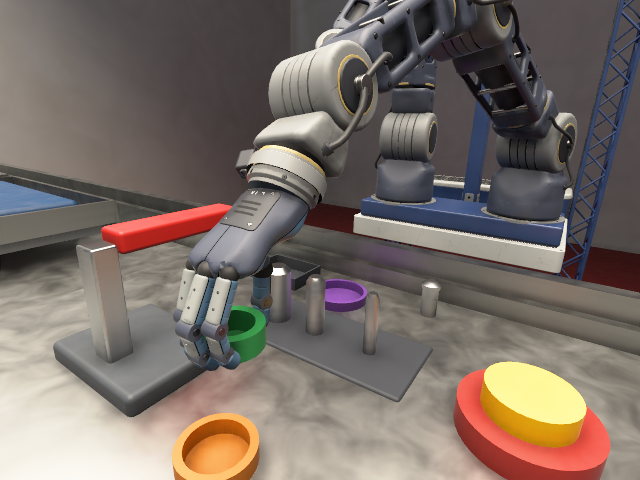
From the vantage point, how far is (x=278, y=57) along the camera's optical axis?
4.905m

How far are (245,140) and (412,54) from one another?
15.056ft

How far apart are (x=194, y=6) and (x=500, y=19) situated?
13.817 ft

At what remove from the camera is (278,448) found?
0.350m

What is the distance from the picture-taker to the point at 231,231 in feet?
0.841

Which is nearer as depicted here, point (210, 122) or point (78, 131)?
point (78, 131)

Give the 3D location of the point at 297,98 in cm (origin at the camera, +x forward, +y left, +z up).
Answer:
(29.3, 1.8, 11.4)

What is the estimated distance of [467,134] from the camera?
14.161 feet

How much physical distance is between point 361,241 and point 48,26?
3.401 metres

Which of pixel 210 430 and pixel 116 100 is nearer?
pixel 210 430

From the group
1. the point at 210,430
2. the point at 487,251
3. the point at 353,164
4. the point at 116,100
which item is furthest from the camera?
the point at 353,164

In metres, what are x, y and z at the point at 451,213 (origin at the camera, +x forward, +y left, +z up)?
(0.795, -0.287, 0.058)

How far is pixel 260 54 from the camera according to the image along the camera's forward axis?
4629 millimetres

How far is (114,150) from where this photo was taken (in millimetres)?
3364

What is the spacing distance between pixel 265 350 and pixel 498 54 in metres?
0.526

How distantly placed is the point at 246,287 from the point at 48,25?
334.1 cm

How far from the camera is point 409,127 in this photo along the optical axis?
82.9 cm

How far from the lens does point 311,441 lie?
358mm

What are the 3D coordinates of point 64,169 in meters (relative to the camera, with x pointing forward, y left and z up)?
(3.057, 2.146, 0.592)

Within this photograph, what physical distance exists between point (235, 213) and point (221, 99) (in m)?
4.443

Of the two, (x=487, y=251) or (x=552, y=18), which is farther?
(x=552, y=18)

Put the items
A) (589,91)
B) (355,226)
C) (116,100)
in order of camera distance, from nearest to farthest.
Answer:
1. (355,226)
2. (116,100)
3. (589,91)

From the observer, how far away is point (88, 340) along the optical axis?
1.540 ft
